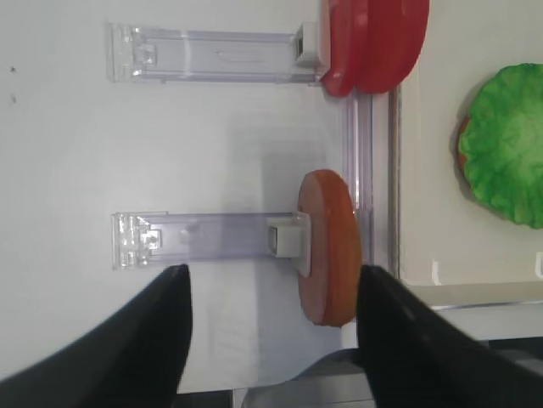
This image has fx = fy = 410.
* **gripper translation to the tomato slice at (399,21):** Right: 72 millimeters, up: 70 millimeters and forward: 152 millimeters.
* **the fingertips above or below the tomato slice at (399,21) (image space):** Below.
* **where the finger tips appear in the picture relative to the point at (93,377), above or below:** Above.
